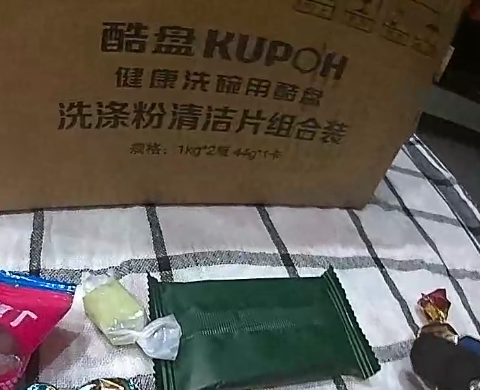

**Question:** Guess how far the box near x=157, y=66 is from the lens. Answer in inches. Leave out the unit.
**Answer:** 6.1

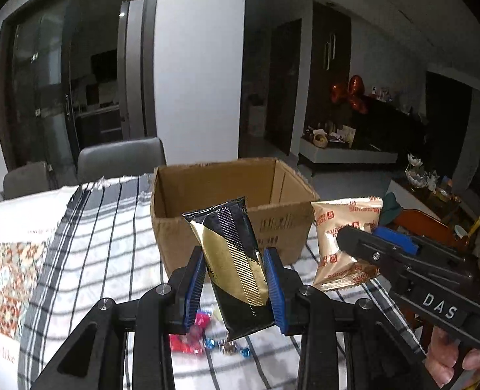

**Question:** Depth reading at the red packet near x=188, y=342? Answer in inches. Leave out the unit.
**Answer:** 7.9

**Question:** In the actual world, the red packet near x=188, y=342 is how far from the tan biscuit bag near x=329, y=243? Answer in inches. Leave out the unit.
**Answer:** 8.3

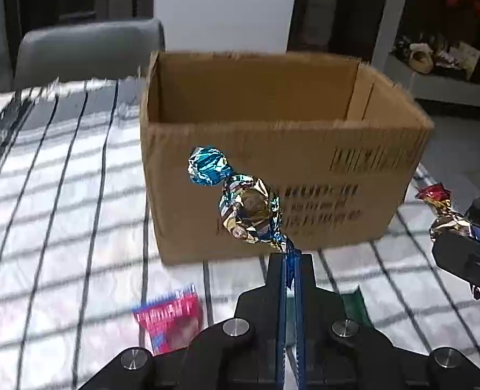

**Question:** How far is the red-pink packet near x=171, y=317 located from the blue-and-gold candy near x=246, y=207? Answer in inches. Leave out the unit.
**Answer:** 6.1

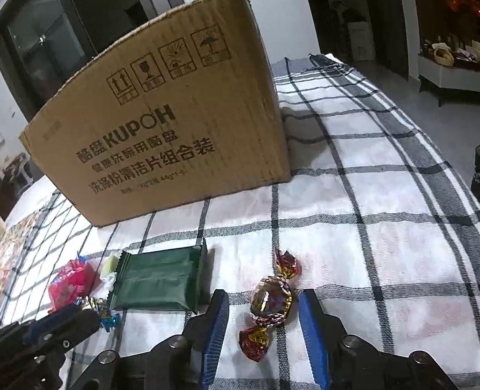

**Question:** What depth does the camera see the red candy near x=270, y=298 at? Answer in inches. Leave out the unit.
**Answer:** 4.3

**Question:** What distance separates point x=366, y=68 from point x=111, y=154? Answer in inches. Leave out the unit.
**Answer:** 122.2

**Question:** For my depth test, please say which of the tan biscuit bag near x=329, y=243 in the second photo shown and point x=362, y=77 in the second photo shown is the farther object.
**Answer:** point x=362, y=77 in the second photo shown

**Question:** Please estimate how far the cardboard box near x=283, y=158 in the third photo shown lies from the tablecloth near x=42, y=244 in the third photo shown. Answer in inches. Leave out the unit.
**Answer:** 10.6

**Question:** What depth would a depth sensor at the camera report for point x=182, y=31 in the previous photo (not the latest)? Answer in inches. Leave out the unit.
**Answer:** 49.7

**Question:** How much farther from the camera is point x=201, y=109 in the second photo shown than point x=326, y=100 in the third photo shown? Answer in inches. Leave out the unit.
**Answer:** 36.0

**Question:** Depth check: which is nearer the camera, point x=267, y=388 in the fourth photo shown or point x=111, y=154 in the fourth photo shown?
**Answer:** point x=267, y=388 in the fourth photo shown

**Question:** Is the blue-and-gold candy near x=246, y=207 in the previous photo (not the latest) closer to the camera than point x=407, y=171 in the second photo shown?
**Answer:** yep

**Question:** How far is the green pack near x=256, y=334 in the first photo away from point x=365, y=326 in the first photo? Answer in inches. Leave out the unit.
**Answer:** 2.5

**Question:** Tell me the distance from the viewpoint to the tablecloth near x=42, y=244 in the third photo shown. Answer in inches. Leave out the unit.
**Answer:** 12.1

